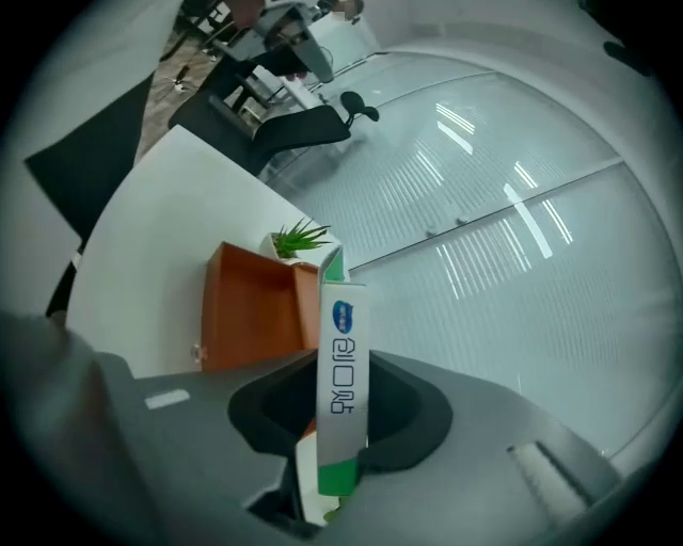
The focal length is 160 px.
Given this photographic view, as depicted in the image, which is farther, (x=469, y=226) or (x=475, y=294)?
(x=469, y=226)

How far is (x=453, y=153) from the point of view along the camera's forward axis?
1.657 feet

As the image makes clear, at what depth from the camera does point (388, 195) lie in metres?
0.618

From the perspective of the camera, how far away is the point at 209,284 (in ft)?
0.518

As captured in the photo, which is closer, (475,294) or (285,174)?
(475,294)

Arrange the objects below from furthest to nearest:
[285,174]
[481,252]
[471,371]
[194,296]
[285,174] → [481,252] → [471,371] → [194,296]

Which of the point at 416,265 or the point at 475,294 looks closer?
the point at 475,294

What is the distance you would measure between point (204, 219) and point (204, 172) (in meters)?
0.117

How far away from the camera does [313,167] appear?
1022mm

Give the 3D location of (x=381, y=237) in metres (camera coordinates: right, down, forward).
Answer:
(0.144, -0.122, 0.580)

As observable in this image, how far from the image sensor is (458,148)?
0.495 meters

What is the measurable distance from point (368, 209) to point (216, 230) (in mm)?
569

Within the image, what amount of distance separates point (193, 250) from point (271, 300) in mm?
143

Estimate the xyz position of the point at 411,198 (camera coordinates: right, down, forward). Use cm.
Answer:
(26.2, -27.2, 55.8)

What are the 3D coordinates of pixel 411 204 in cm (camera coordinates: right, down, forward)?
(25.7, -24.8, 55.2)

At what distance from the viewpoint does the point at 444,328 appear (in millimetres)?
400

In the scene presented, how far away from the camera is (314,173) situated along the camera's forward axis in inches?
38.96

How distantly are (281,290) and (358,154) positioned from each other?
0.921 metres

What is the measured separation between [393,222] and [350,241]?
0.186 m

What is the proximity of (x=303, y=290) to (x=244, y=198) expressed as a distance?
242mm

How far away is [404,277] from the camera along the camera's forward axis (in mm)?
505

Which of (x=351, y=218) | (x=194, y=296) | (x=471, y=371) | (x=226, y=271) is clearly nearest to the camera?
(x=194, y=296)

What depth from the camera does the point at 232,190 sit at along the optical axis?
0.891ft
